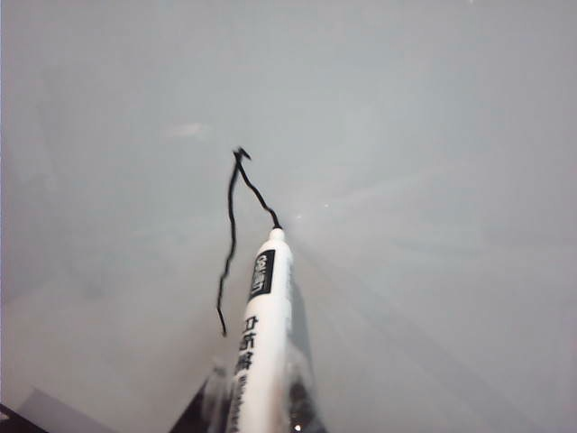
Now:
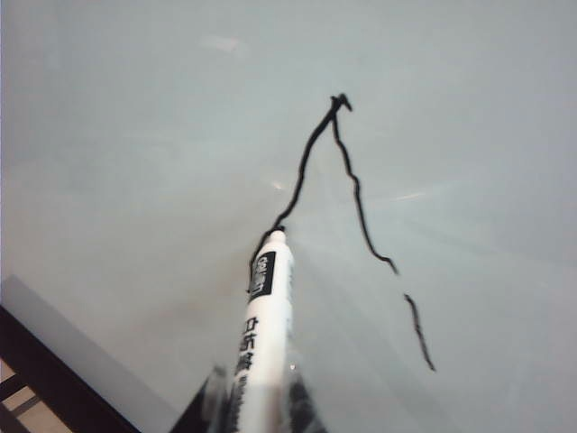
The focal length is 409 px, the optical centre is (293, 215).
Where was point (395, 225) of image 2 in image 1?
[312, 240]
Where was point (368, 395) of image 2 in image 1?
[346, 400]
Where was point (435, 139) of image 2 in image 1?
[314, 163]
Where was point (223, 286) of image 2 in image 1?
[203, 337]
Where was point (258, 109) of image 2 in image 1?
[184, 177]
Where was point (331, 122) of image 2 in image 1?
[239, 171]
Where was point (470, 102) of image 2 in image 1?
[326, 129]
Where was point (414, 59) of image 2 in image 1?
[278, 108]
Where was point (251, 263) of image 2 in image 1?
[219, 308]
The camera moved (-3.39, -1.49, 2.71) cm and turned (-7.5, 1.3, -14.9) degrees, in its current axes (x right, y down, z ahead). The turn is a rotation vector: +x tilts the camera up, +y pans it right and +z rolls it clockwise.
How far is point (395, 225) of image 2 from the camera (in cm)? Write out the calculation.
Same point in image 1: (312, 240)
Lens distortion: small
With the camera's turn undone = (312, 240) rotated by (7.5, -1.3, 14.9) degrees = (303, 190)
Parallax in x = 303 − 395 = -92 px
Pixels from centre = 303 − 293 = 10 px
Depth = (focal length × move right − pixels from centre × move ahead) / parallax = (409 × (-3.39) − 10 × 2.71) / (-92) = (-1386.51 − 27.1) / (-92) = -1413.61 / (-92) = 15.4 cm
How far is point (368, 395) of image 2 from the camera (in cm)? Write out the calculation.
Same point in image 1: (346, 400)
Lens distortion: small
With the camera's turn undone = (346, 400) rotated by (7.5, -1.3, 14.9) degrees = (294, 345)
Parallax in x = 294 − 368 = -74 px
Pixels from centre = 294 − 293 = 1 px
Depth = (focal length × move right − pixels from centre × move ahead) / parallax = (409 × (-3.39) − 1 × 2.71) / (-74) = (-1386.51 − 2.71) / (-74) = -1389.22 / (-74) = 18.8 cm
